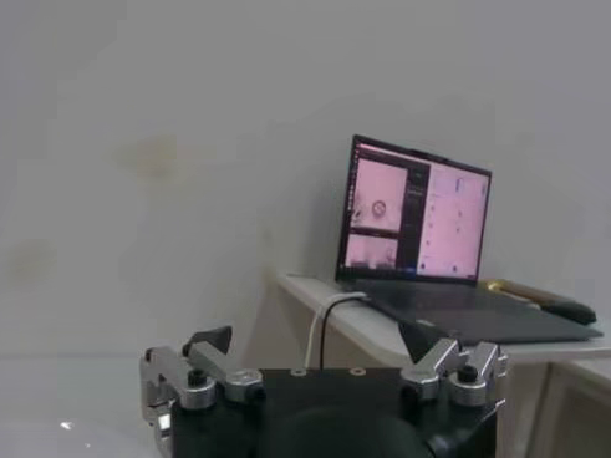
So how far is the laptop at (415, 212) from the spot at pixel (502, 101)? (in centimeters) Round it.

Just about 38 cm.

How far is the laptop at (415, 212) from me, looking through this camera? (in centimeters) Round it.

Approximately 78 cm.

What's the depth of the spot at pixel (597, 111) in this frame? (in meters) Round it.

Maybe 1.08 m.

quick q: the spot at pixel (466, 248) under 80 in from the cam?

yes

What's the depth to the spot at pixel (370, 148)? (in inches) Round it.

It's about 28 in away.

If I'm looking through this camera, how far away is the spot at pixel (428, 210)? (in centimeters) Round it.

Roughly 79 cm.

